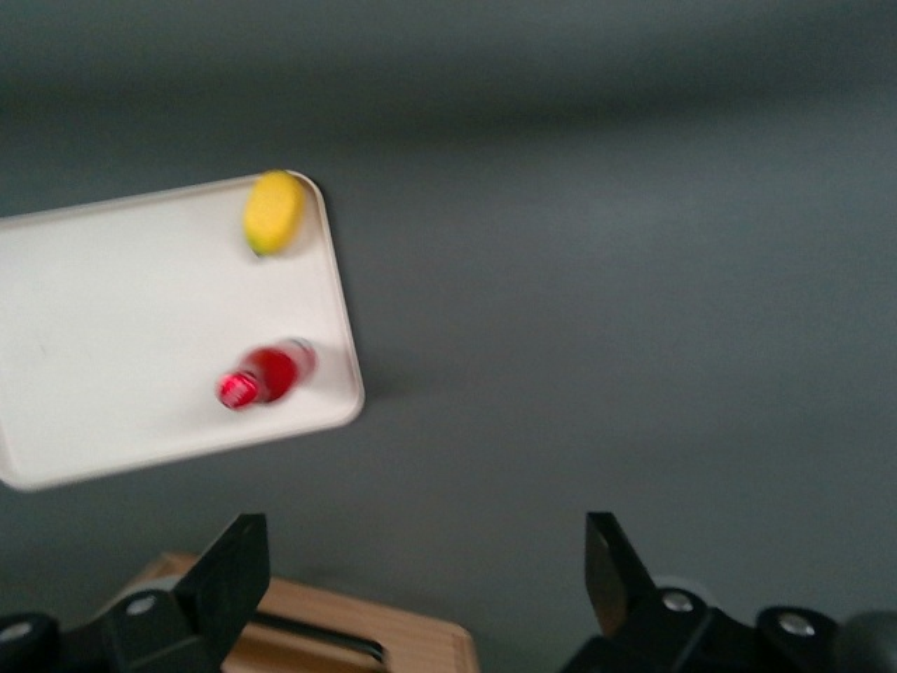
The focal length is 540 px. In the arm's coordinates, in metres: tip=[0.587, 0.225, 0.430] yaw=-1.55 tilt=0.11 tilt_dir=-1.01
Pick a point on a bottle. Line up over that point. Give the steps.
Bottle: at (269, 372)
Where the gripper would land: (409, 359)
Gap right in the image ≈ -0.119 m
Gap up in the image ≈ 0.005 m (as if seen from straight overhead; perspective puts the point's pixel below the landing spot)
Image right, in the arm's axes = (cos(yaw), sin(yaw)) = (cos(-1.55), sin(-1.55)) = (0.021, -1.000)
Image up, in the arm's axes = (-sin(yaw), cos(yaw)) = (1.000, 0.021)
Move = gap right * image right + gap up * image up = -0.119 * (0.021, -1.000) + 0.005 * (1.000, 0.021) = (0.003, 0.119) m
New position = tip + move = (0.587, 0.225) + (0.003, 0.119) = (0.590, 0.344) m
Length of the move = sqrt(0.003^2 + 0.119^2) = 0.119 m
Lined up before the move (within 0.02 m)? 0.119 >= 0.02, so no
